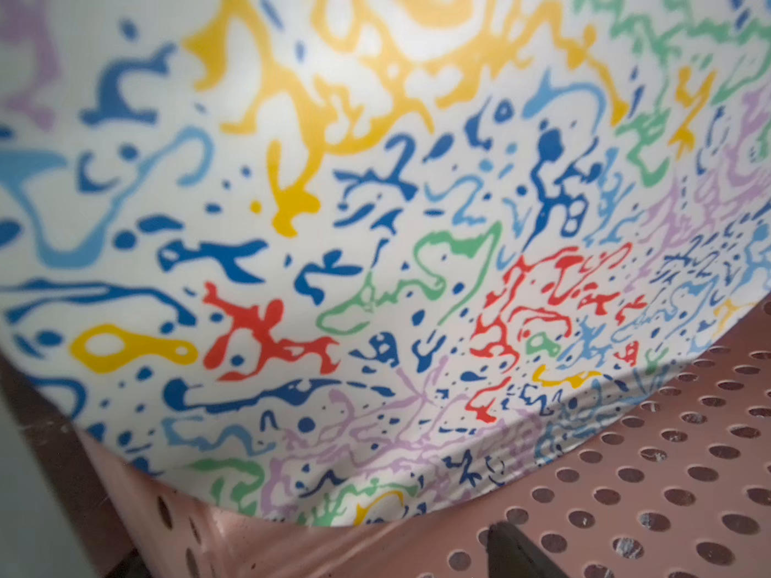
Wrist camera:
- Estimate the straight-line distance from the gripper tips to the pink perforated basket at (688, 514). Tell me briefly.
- Roughly 132 millimetres.
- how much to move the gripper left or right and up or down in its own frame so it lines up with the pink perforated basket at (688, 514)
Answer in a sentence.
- The gripper should go 127 millimetres right and 27 millimetres down.
